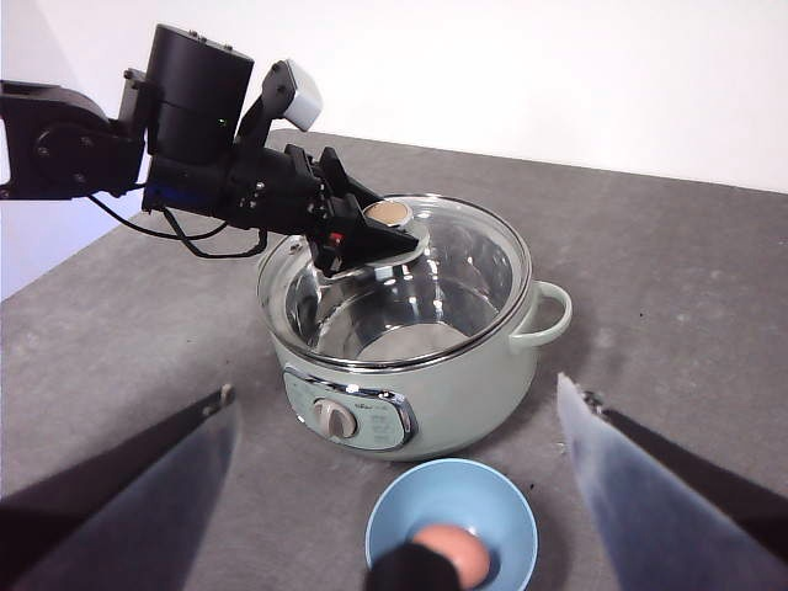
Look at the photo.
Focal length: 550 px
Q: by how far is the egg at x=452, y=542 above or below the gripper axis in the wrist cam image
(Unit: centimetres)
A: down: 23.7 centimeters
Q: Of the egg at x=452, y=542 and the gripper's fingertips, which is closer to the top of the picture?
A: the gripper's fingertips
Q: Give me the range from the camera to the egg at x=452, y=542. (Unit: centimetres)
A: 39.8 centimeters
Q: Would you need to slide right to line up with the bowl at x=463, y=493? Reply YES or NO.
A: YES
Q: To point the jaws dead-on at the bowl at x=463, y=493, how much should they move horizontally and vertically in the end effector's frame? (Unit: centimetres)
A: right: 4.8 centimeters and down: 23.3 centimeters
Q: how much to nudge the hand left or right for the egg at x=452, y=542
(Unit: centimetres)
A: right: 3.5 centimeters
